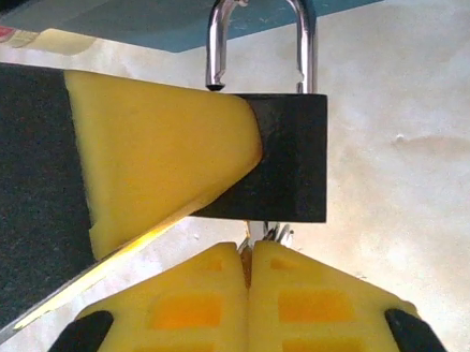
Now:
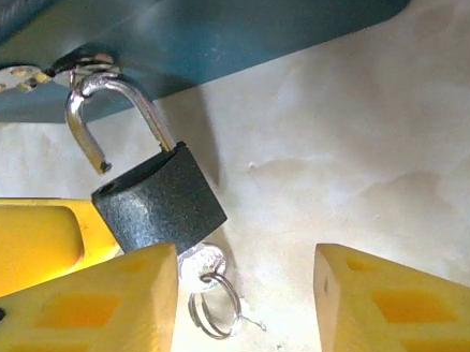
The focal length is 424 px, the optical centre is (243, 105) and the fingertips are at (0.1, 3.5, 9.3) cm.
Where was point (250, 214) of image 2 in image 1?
[389, 190]
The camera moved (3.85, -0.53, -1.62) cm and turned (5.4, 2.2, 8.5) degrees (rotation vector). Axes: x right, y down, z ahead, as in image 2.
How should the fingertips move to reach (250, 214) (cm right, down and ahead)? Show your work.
In image 1: (389, 190)
Lens distortion: small
Corrected for the turn = (389, 190) rotated by (-5.4, -2.2, -8.5) degrees = (388, 209)
Disparity in x = 388 - 250 = 138 px
Pixels from centre = 388 - 243 = 145 px
Depth = (focal length * move right - pixels from centre * move ahead) / disparity = (424 * 3.85 - 145 * (-1.62)) / 138 = (1632.4 - (-234.9)) / 138 = 1867.3 / 138 = 13.5 cm
Right of the camera = (x - centre x) * depth / focal length = (250 - 243) * 13.5 / 424 = 0.2 cm
Down from the camera = (y - centre y) * depth / focal length = (214 - 105) * 13.5 / 424 = 3.5 cm
Offset = (right, down, depth) - fingertips = (0.2, 3.5, 13.5) - (0.1, 3.5, 9.3) = (0.1, 0.0, 4.2) cm
Is that point where the fingertips would close? no
